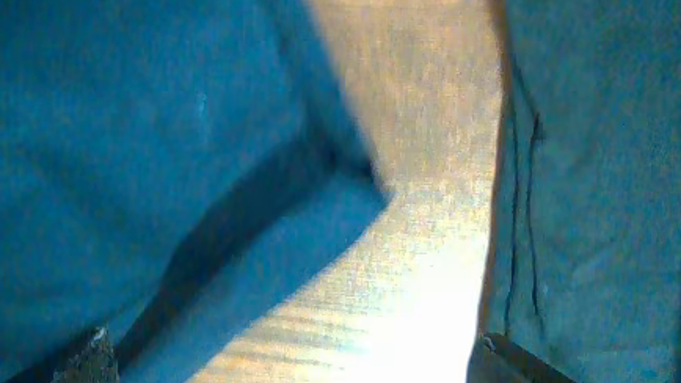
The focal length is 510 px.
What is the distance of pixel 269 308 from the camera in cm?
24.8

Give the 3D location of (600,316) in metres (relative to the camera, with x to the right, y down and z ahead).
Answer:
(0.123, 0.059, 0.258)

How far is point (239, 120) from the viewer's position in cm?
24.2

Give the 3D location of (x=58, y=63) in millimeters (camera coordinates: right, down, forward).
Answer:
(-137, -62, 232)

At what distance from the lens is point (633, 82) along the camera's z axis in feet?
0.832

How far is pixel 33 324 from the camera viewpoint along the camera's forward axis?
0.237m

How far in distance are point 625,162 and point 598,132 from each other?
0.063 feet

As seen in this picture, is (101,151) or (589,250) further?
(589,250)

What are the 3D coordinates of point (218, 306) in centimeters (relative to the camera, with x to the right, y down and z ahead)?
(-5.9, 5.5, 24.3)

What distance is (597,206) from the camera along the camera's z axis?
256mm

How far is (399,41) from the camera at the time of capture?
0.812 ft

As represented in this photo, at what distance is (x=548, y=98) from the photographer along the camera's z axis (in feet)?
0.823

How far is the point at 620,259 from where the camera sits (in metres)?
0.258

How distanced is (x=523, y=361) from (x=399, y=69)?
186 millimetres

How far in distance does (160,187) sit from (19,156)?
2.76 inches

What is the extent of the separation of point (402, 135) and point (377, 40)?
0.048 metres

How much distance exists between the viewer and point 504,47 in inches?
9.96

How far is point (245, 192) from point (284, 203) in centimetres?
2.0

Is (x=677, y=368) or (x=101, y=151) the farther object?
(x=677, y=368)

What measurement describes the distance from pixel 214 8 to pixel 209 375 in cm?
17.9
